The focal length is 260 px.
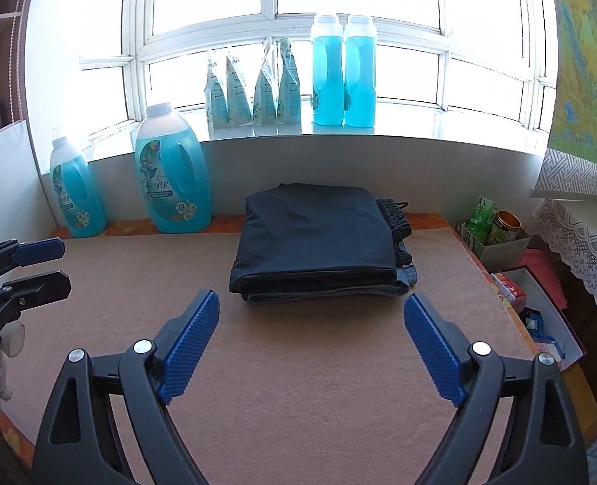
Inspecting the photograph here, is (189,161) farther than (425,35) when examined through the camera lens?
No

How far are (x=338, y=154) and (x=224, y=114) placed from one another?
330 millimetres

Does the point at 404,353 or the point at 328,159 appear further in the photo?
the point at 328,159

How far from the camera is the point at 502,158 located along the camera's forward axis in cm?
48.5

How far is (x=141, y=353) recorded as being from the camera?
0.219 ft

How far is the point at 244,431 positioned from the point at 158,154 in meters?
0.47

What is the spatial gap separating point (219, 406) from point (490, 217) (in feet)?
2.13

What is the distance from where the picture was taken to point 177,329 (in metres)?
0.08

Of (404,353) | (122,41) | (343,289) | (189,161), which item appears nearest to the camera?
(404,353)

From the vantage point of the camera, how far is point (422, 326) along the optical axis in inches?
3.53

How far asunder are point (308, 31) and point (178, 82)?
717mm

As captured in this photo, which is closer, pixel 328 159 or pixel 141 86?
pixel 328 159

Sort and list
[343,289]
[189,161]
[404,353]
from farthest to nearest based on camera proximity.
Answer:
[189,161] > [343,289] > [404,353]

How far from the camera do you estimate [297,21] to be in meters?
0.87

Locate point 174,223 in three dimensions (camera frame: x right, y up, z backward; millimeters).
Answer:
(-269, 38, -520)

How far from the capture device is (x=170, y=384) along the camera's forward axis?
0.213 ft

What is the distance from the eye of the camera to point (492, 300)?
340 millimetres

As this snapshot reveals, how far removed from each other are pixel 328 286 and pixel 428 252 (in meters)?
0.23

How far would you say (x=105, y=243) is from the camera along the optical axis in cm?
50.2

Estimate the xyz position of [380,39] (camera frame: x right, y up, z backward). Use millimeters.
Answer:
(381, 954, -910)

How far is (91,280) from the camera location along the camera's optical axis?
1.298ft

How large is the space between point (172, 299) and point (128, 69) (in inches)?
51.73

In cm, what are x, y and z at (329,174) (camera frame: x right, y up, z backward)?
(6.6, 14.4, -53.6)
